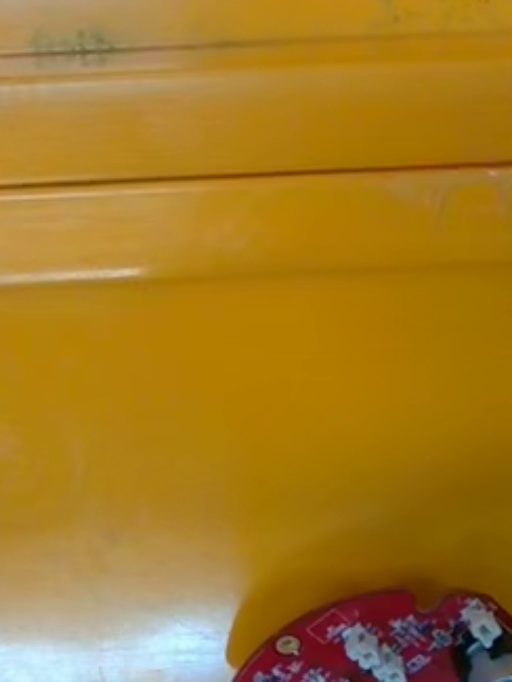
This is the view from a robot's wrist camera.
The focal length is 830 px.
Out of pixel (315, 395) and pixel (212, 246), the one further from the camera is pixel (315, 395).
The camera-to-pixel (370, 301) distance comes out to 197 millimetres.
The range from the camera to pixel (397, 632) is 211 millimetres.
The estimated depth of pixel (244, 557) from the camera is 220 millimetres.
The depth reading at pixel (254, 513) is 216 millimetres.
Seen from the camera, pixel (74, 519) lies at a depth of 218 millimetres.
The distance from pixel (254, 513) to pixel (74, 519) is 47 millimetres.
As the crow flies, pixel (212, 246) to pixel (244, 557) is 116 millimetres.
